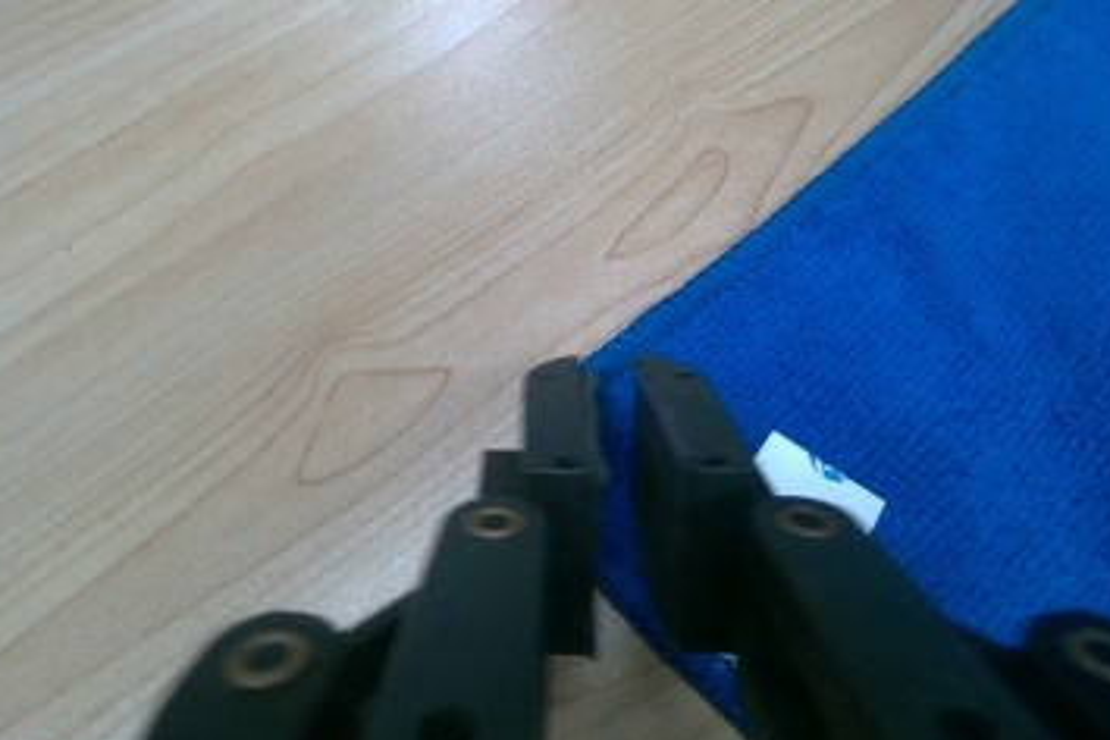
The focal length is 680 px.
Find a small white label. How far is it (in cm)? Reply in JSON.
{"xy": [816, 478], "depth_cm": 9.5}
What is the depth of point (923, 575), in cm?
9.0
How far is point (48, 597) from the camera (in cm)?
10.4
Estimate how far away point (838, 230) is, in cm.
11.8
